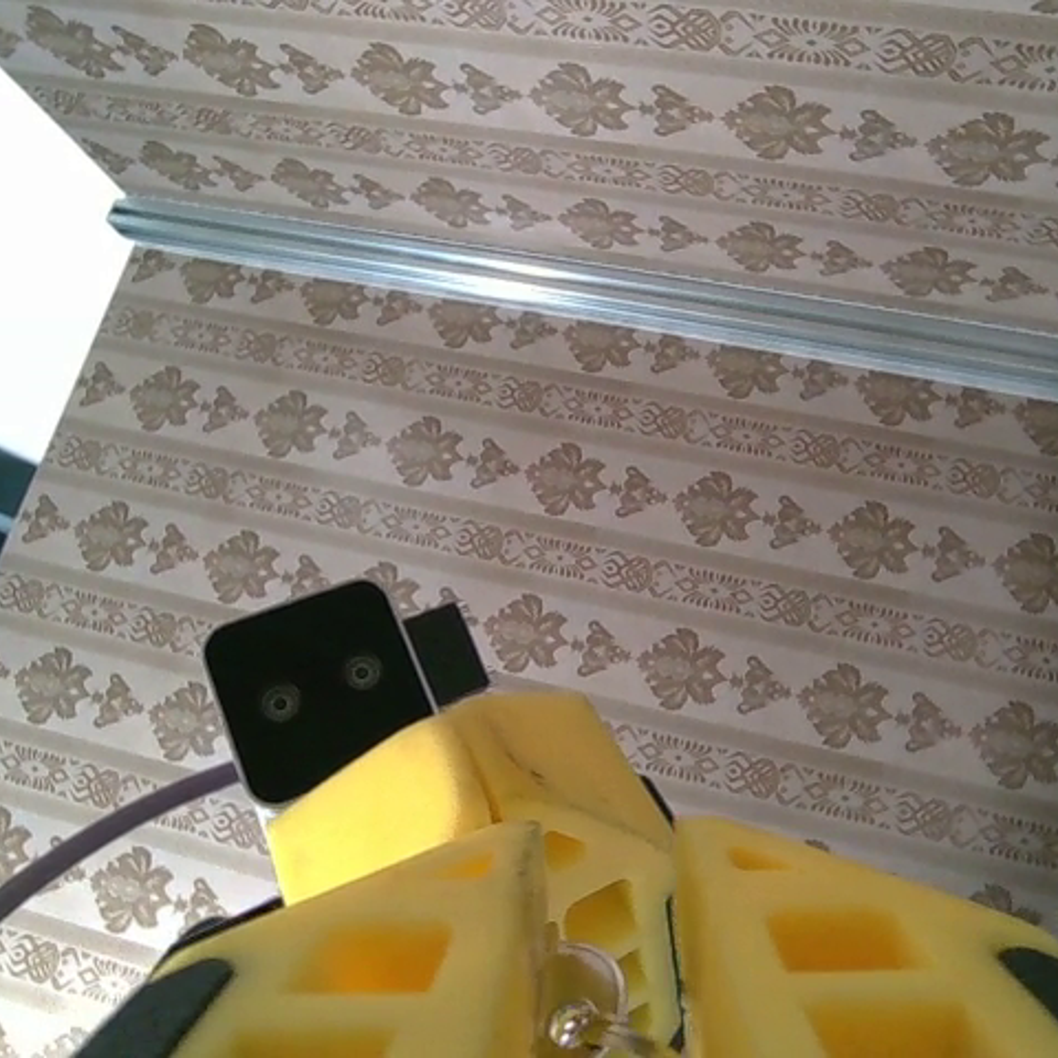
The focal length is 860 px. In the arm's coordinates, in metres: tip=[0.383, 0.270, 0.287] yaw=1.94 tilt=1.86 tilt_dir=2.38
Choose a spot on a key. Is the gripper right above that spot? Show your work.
Key: at (585, 997)
Going straight down, the gripper lands at: (610, 856)
Gap right in the picture: about -0.010 m
Gap up in the picture: about 0.021 m (measured in the arm's xy plane; from this camera angle, the point appears below the landing spot)
Picture right, in the arm's axes = (cos(yaw), sin(yaw)) = (cos(1.94), sin(1.94)) = (-0.361, 0.933)
Picture up, in the arm's axes = (-sin(yaw), cos(yaw)) = (-0.933, -0.361)
Move = gap right * picture right + gap up * picture up = -0.010 * (-0.361, 0.933) + 0.021 * (-0.933, -0.361) = (-0.016, -0.017) m
Goal = tip + move = (0.383, 0.270) + (-0.016, -0.017) = (0.367, 0.253) m
Length of the move = sqrt((-0.016)^2 + (-0.017)^2) = 0.023 m
Lined up (within 0.02 m)? 0.023 >= 0.02, so no
